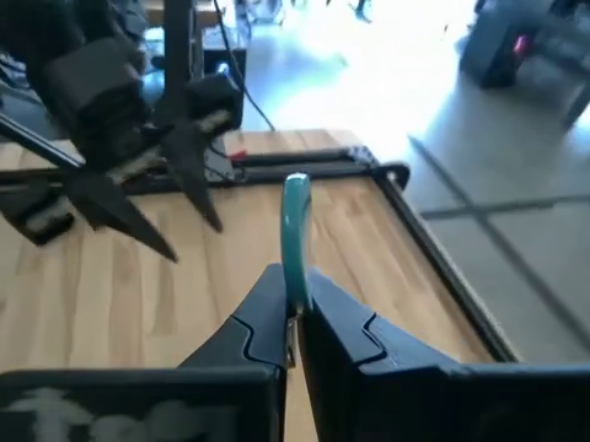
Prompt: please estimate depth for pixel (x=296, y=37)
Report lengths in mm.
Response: The depth is 3749 millimeters.

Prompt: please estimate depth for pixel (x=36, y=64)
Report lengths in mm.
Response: The depth is 255 millimeters.

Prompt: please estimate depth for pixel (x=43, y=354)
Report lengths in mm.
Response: The depth is 461 millimeters.

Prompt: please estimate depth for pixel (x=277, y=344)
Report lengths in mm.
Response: The depth is 65 millimeters.

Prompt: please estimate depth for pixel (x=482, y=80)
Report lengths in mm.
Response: The depth is 3323 millimeters.

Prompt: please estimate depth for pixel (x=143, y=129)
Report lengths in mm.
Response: The depth is 287 millimeters.

